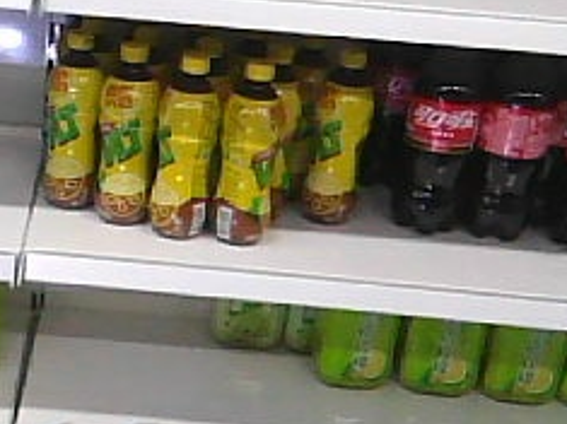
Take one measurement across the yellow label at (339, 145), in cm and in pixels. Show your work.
Actual size ≈ 11.9 cm
Opposite edges: (331, 195), (349, 88)
Apparent size = sqrt((349 - 331)^2 + (195 - 88)^2) = 109 px
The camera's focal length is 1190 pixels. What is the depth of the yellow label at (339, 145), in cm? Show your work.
Depth = focal length * actual size / apparent size = 1190 * 11.9 / 109 = 129.9 cm
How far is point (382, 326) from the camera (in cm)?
141.4
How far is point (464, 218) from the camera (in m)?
1.309
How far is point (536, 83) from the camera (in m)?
1.240
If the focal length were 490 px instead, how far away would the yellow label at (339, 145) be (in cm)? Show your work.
Depth = focal length * actual size / apparent size = 490 * 11.9 / 109 = 53.5 cm
